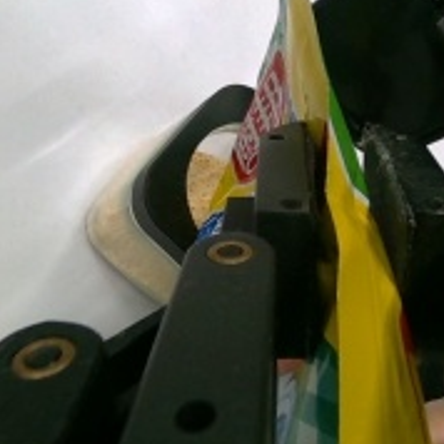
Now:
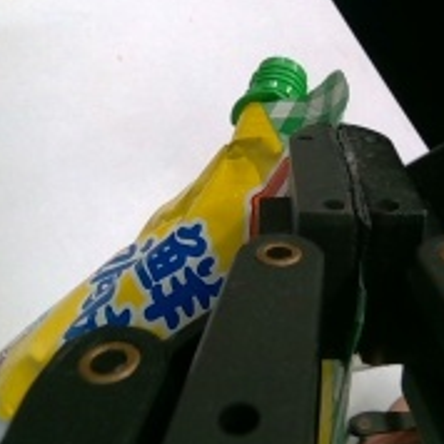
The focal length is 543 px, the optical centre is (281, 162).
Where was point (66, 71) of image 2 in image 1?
out of view
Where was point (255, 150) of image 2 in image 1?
moved
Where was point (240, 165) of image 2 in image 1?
moved
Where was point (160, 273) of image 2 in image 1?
moved
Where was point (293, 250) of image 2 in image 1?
on the gripper
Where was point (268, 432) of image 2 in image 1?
on the gripper
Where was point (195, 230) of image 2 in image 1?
moved
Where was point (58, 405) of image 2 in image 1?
on the gripper
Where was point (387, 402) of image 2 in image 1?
hidden
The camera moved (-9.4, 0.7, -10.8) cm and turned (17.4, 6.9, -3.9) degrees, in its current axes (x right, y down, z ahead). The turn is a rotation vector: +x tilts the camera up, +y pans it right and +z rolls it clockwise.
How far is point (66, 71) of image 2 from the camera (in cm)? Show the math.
Same point in image 1: out of view, so can't triangulate
Estimated depth ≈ 31.9 cm
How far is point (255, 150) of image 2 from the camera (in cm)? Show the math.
Same point in image 1: it moved, so can't triangulate
Estimated depth ≈ 12.3 cm
